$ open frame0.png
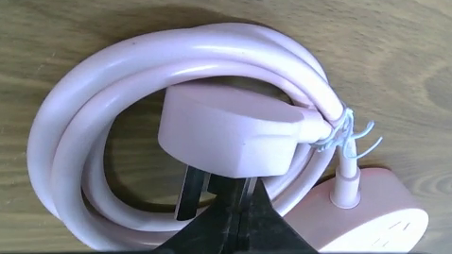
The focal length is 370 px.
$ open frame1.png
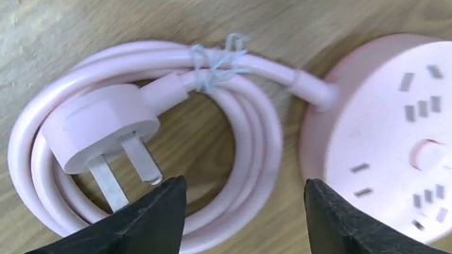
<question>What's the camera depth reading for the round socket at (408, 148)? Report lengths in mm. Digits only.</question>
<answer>162</answer>
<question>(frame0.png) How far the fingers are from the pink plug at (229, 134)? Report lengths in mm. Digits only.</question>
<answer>61</answer>
